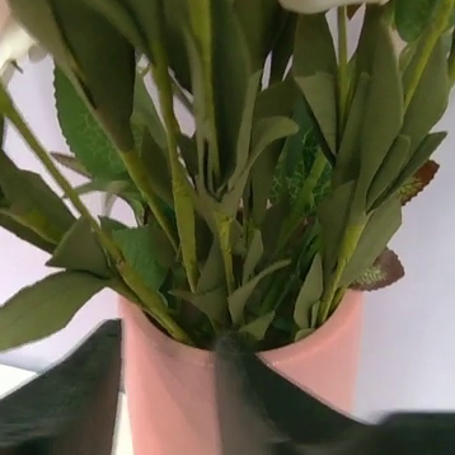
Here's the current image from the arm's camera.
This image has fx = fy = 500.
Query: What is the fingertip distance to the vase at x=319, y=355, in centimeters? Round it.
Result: 5
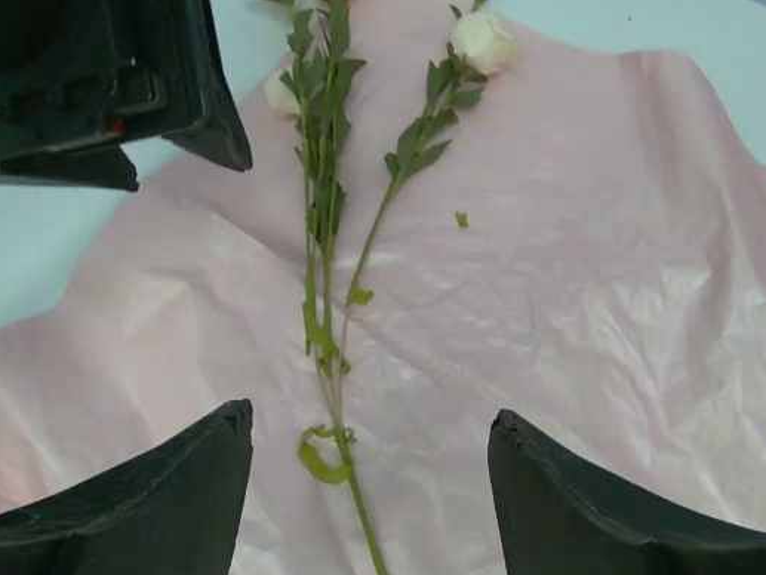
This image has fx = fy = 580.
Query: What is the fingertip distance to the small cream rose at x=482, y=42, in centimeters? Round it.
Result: 37
